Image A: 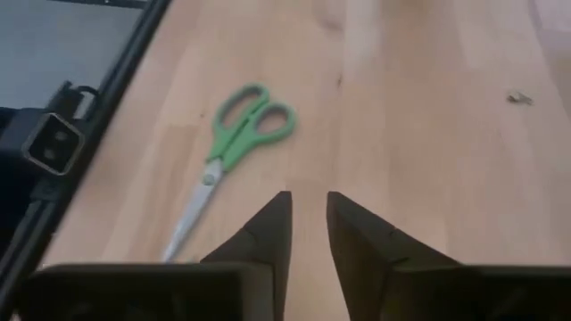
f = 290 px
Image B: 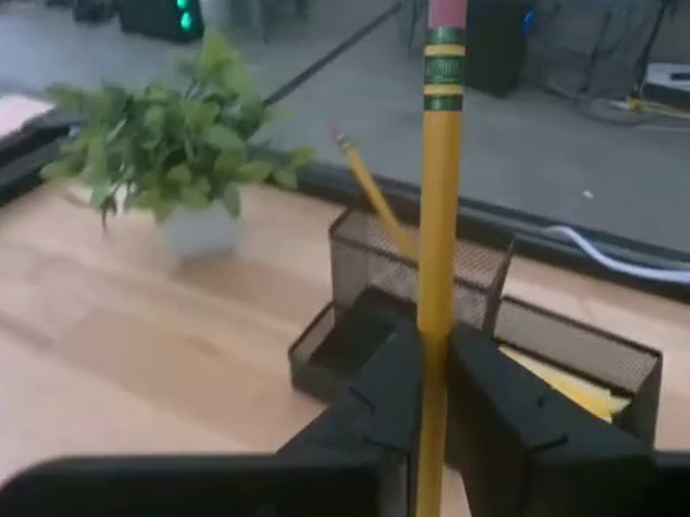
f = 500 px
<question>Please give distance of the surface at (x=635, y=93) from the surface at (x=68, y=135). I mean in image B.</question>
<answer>2.814m</answer>
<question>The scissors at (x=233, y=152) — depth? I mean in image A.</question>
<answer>0.267m</answer>
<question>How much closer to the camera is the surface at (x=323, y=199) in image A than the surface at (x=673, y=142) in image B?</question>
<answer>1.972m</answer>
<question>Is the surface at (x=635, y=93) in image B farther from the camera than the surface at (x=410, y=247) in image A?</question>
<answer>Yes</answer>
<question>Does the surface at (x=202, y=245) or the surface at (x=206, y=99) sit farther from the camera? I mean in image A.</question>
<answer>The surface at (x=206, y=99)</answer>
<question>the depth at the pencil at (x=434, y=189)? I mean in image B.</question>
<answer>0.095m</answer>
